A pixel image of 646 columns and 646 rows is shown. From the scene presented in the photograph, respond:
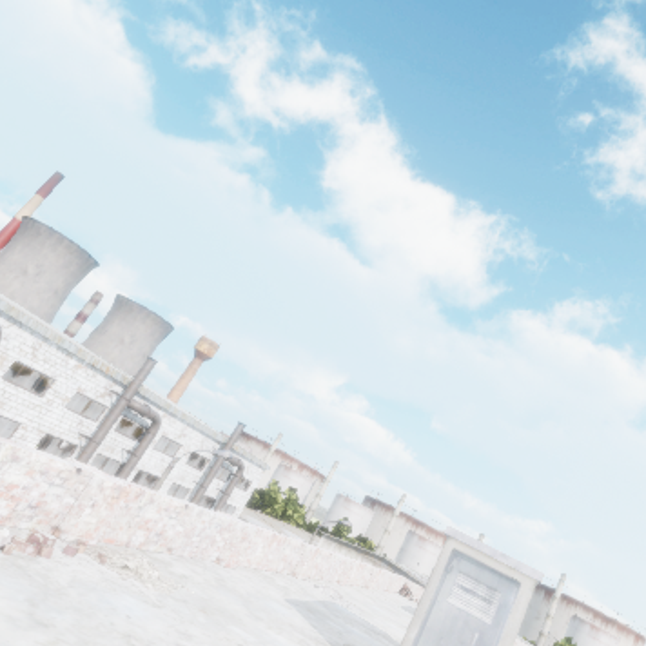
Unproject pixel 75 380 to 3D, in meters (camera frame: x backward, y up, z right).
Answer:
(-33.87, -3.13, -12.91)

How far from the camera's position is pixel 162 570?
28.6ft

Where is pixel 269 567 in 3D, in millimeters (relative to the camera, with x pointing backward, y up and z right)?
(-13954, -5687, -1095)

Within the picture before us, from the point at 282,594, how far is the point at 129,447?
98.7ft

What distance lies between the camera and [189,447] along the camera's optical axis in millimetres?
45246

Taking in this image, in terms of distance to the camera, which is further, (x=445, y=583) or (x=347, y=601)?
(x=347, y=601)

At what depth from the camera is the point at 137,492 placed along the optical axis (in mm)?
8779

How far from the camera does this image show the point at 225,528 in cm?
1145

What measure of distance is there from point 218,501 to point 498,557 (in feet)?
147

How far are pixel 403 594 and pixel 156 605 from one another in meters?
26.2

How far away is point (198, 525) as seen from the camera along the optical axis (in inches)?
416

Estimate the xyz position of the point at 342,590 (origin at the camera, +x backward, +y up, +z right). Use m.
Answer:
(-17.91, -8.15, 0.74)

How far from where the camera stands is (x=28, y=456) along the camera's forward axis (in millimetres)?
6947

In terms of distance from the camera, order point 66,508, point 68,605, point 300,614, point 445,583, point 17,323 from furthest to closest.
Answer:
point 17,323 > point 300,614 > point 445,583 > point 66,508 > point 68,605

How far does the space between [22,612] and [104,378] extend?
105ft

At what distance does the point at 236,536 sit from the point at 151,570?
385 centimetres

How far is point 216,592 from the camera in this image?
9.07 meters

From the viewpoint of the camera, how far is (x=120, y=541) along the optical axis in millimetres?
8883

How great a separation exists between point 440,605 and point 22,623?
5.43 m

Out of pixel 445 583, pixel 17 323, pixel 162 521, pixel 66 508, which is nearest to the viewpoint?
pixel 66 508

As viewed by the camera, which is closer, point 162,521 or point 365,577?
point 162,521

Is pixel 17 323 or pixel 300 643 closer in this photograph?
pixel 300 643

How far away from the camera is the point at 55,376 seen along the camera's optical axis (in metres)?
32.7
